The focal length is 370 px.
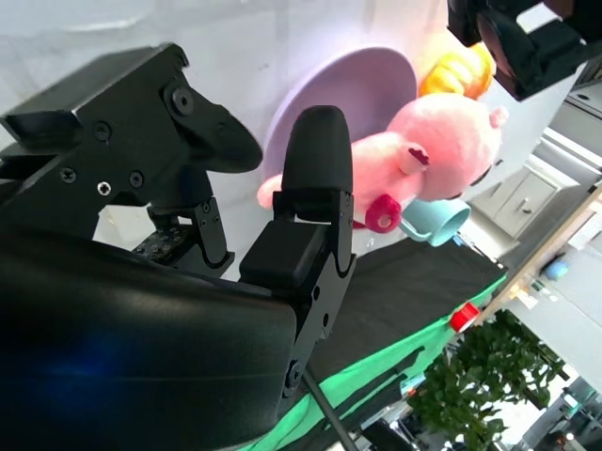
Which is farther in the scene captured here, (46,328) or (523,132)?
(523,132)

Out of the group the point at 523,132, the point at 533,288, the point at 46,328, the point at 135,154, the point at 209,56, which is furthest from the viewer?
the point at 533,288

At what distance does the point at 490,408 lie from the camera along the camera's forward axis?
10.725 ft

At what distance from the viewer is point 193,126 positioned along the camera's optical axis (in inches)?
3.76

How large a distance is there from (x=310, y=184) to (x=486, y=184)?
2.512 ft

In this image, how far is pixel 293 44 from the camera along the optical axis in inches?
11.83

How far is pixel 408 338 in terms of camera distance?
36.82 inches

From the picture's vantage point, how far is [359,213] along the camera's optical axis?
0.34 meters

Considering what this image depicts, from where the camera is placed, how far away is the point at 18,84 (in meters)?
0.21

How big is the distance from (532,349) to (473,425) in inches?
33.59

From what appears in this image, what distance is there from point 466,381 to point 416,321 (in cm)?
293.7

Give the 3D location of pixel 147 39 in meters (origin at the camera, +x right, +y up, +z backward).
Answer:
(-0.100, 0.121, -0.235)

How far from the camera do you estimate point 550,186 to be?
66.90 inches

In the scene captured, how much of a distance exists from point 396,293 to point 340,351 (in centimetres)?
23.8

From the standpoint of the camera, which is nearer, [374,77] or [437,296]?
[374,77]

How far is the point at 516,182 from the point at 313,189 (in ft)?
6.51

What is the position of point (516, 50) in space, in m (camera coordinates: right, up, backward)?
(0.119, 0.099, -0.204)

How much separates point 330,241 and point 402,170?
226mm

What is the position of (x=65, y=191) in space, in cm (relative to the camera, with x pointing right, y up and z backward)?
(-4.4, 0.7, -6.7)

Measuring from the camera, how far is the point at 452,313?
1.02m

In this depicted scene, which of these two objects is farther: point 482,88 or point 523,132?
point 523,132

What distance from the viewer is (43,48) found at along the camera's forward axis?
8.14 inches

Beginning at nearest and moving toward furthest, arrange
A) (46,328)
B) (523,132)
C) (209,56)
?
(46,328)
(209,56)
(523,132)
